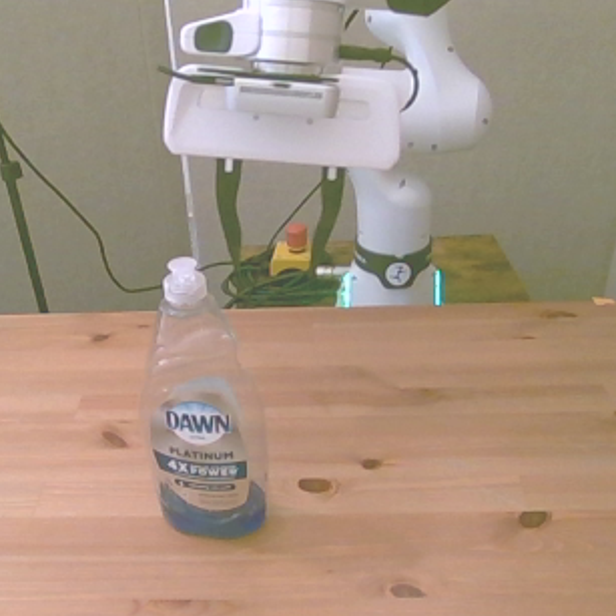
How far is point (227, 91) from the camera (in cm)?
63.6
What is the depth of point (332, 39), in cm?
60.8
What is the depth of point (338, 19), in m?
0.608
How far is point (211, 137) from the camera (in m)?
0.646
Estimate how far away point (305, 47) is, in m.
0.598
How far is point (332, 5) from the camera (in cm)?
59.7
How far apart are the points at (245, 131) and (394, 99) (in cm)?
12.2
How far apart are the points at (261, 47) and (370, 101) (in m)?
0.098
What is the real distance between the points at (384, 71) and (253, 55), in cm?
10.5
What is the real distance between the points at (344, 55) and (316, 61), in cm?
3.9
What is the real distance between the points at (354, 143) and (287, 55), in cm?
8.9
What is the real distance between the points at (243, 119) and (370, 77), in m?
0.106
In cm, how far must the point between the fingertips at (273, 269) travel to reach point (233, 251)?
4.1
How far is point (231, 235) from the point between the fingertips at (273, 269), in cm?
5.0
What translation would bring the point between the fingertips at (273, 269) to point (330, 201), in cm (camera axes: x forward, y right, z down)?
-3.4, 4.8, -5.4
